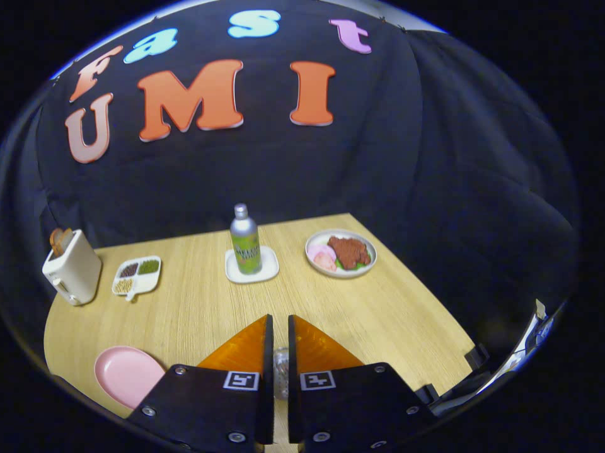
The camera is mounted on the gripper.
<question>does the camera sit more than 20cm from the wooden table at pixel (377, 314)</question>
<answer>yes</answer>
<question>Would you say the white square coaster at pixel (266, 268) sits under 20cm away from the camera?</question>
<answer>no</answer>
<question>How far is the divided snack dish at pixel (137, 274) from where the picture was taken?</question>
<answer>around 43.8cm</answer>
